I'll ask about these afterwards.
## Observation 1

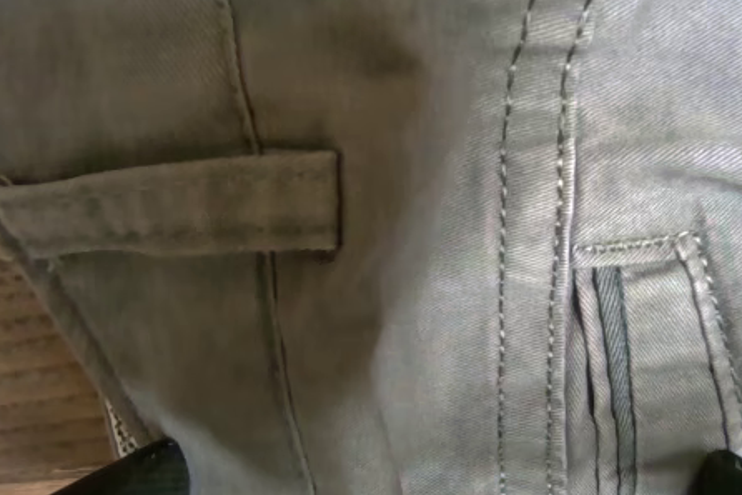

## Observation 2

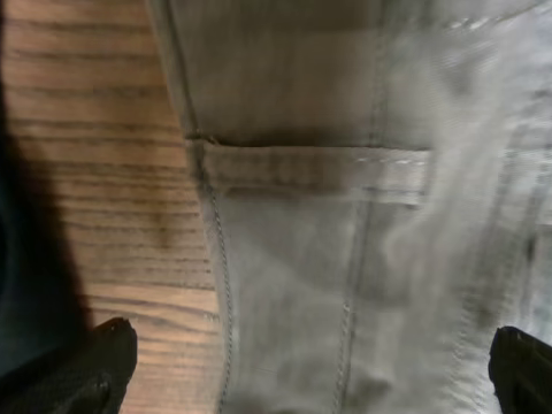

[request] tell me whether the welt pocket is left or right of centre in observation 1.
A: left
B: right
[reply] A
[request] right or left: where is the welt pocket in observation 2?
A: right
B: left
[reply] A
